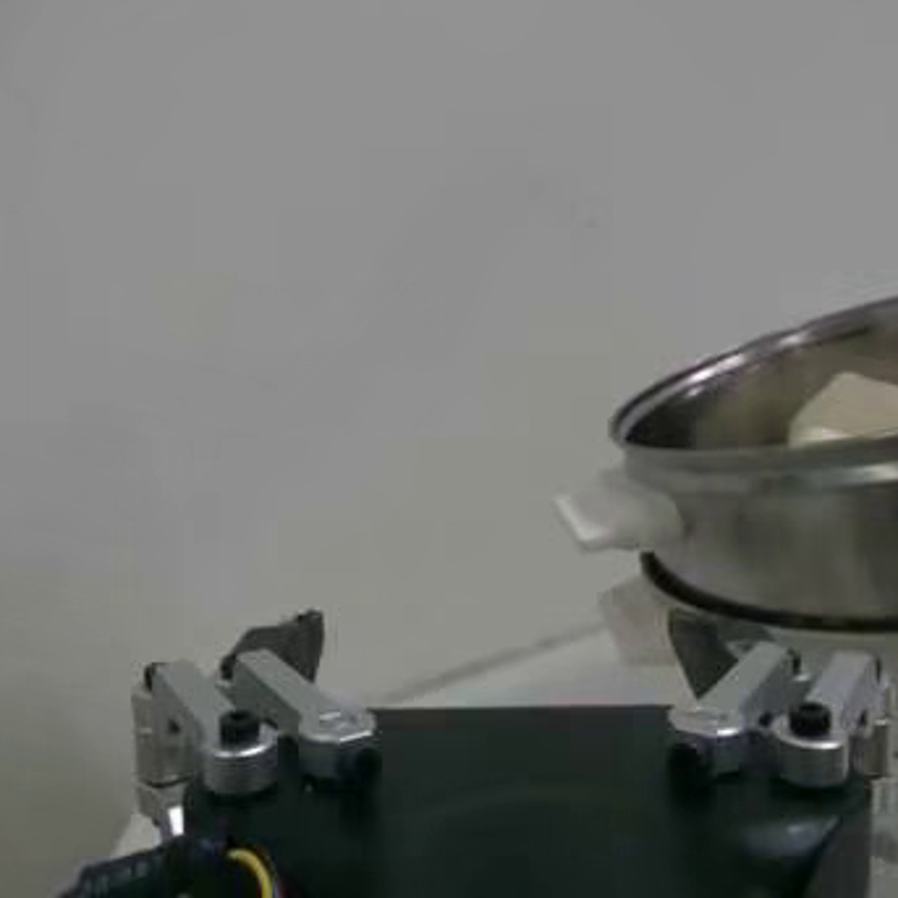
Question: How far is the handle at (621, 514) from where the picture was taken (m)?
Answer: It's 0.387 m away.

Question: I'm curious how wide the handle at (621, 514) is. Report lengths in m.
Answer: 0.043 m, roughly.

